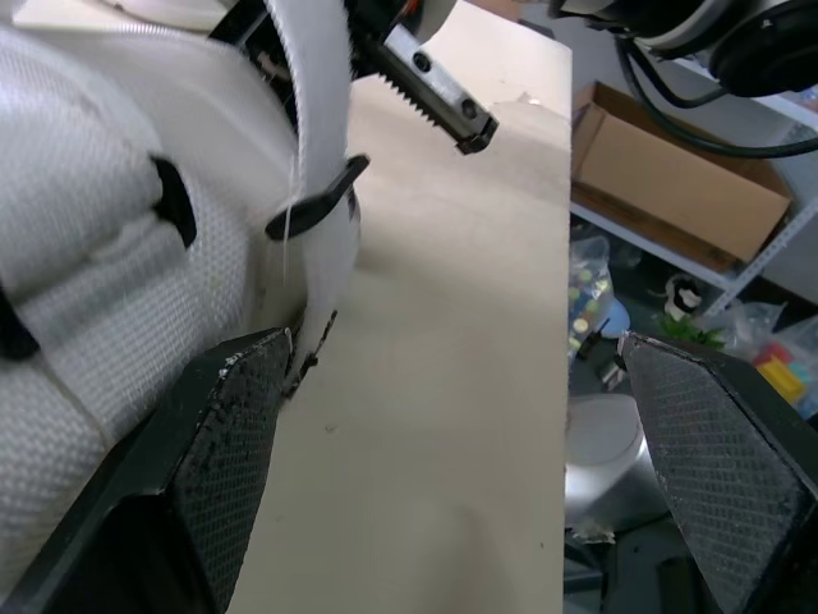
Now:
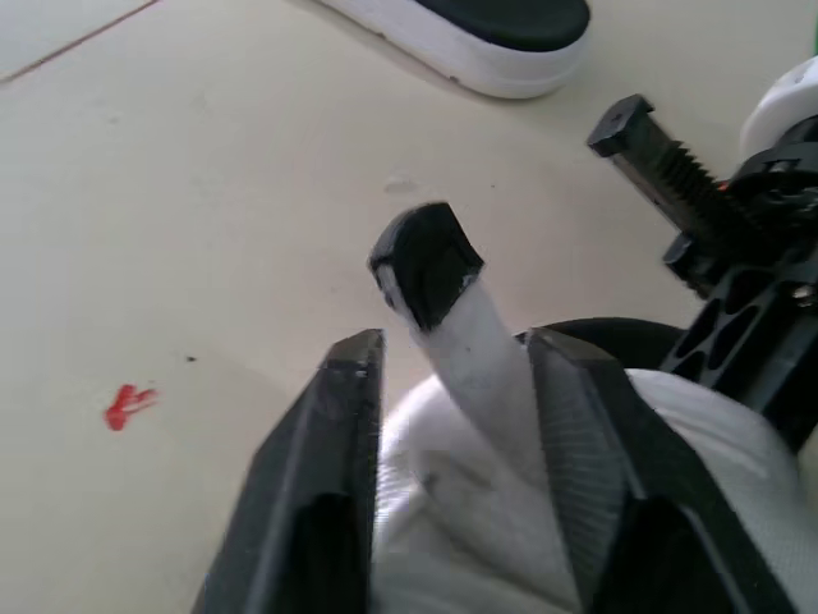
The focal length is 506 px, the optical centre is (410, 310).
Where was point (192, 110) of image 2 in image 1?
out of view
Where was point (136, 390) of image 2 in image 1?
out of view
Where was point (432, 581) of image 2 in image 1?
out of view
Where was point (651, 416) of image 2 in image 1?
on the gripper
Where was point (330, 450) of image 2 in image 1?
on the gripper
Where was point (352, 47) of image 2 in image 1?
out of view
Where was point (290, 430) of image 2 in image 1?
on the gripper
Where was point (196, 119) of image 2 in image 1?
out of view
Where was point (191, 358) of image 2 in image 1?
out of view
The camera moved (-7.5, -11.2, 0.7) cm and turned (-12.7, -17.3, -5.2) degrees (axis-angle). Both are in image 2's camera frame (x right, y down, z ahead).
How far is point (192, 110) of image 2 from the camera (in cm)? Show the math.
Match in image 1: out of view, so can't triangulate
Estimated depth ≈ 19.8 cm
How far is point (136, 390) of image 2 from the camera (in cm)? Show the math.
Match in image 1: out of view, so can't triangulate
Estimated depth ≈ 14.1 cm
